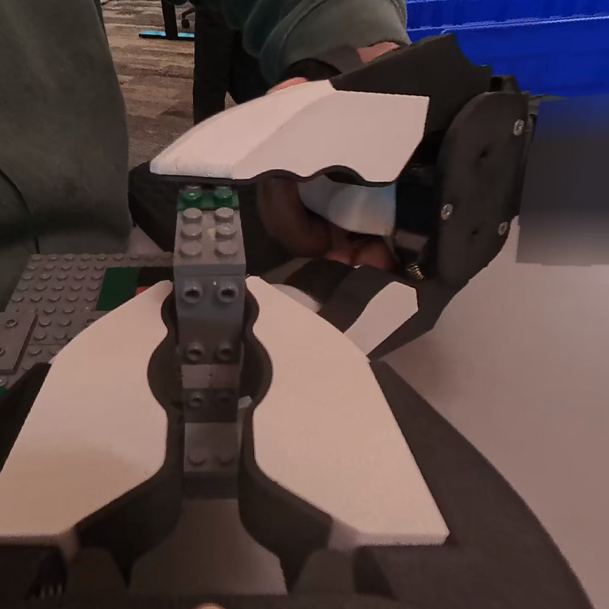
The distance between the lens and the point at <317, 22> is 27 cm.
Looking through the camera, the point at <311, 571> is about 6 cm away.
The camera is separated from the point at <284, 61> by 28 cm.
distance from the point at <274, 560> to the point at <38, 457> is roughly 15 cm
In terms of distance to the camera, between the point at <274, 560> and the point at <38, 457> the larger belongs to the point at <274, 560>.
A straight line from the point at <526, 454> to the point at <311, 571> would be 21 cm long.
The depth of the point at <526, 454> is 24 cm.
